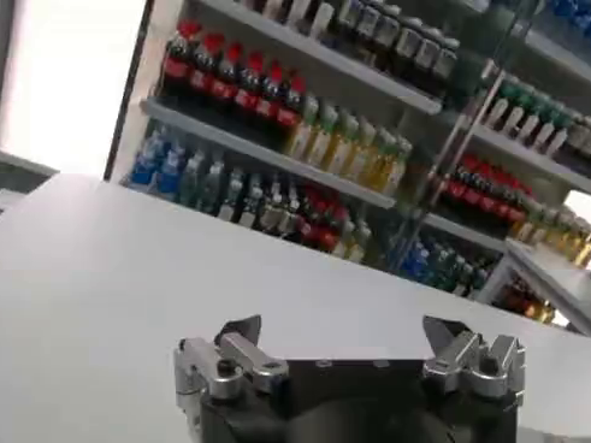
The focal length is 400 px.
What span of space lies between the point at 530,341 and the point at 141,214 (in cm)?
63.1

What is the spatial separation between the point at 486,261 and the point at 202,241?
1541 mm

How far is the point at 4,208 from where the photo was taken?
1.665 m

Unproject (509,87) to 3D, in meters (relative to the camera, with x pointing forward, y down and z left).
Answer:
(1.354, -0.474, -0.756)

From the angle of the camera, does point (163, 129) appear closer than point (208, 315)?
No

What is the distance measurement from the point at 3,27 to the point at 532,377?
2.097 m

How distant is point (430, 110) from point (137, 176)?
3.259 feet

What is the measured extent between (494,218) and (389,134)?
0.564m

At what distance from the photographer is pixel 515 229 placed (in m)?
1.548

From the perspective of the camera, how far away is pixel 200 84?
4.005 ft

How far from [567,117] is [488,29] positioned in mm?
499

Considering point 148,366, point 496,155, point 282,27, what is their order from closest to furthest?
point 148,366 → point 282,27 → point 496,155

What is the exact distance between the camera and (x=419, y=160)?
1.374 m

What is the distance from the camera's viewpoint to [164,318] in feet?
1.181

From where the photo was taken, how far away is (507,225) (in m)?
1.549

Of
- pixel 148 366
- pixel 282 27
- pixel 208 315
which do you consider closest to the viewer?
pixel 148 366

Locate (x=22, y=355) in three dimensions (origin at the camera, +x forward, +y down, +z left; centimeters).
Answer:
(27.7, 9.0, 18.3)

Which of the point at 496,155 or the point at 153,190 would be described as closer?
the point at 153,190

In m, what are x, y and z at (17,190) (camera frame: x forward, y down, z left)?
(1.804, -0.133, 1.209)

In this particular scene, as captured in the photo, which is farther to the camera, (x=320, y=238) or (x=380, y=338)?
(x=320, y=238)

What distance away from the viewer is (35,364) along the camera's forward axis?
0.275 m

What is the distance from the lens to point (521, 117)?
140.4 cm

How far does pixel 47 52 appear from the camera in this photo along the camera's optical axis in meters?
1.722
